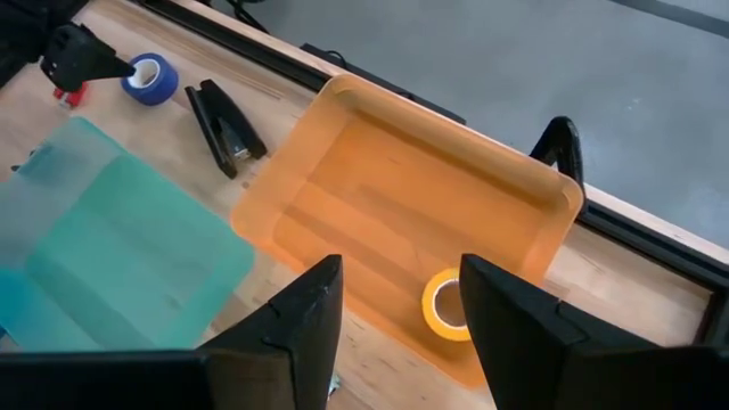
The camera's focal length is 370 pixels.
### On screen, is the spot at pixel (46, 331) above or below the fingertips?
below

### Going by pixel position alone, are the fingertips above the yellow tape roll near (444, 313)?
yes

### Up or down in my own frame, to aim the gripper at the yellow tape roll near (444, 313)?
down

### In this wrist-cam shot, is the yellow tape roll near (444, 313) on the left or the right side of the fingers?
right

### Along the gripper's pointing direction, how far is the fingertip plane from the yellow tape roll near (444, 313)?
about 0.19 metres

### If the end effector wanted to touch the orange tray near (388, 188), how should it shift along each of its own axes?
0.01 metres to the right, 0.06 metres down, 0.28 metres forward

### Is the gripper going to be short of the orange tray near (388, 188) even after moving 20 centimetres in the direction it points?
yes

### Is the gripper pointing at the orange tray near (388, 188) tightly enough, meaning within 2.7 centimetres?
no

